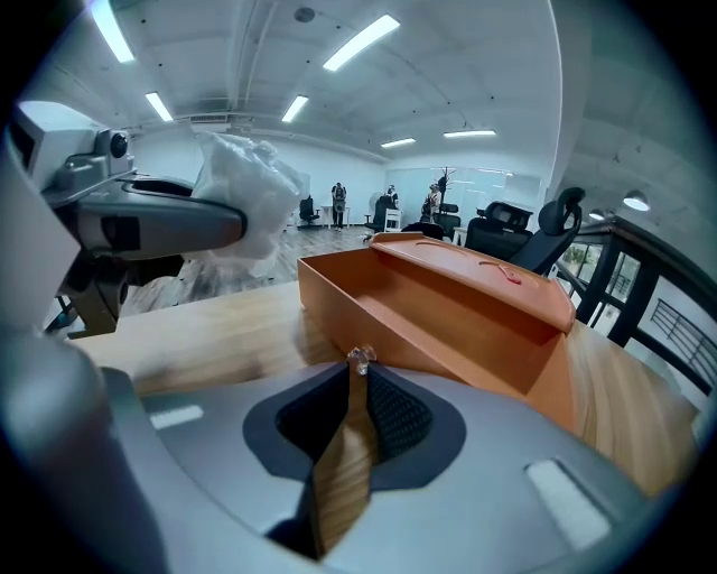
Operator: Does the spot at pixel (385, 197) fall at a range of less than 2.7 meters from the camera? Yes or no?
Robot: no
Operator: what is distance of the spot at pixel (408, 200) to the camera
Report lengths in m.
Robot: about 5.415 meters
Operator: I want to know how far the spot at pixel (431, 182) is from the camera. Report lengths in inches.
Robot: about 184.2 inches
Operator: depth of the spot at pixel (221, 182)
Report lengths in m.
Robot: about 0.087 meters
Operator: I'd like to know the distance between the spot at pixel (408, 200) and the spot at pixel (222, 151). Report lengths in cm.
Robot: about 624.6 centimeters
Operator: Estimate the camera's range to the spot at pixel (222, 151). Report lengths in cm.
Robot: about 8.1 centimeters
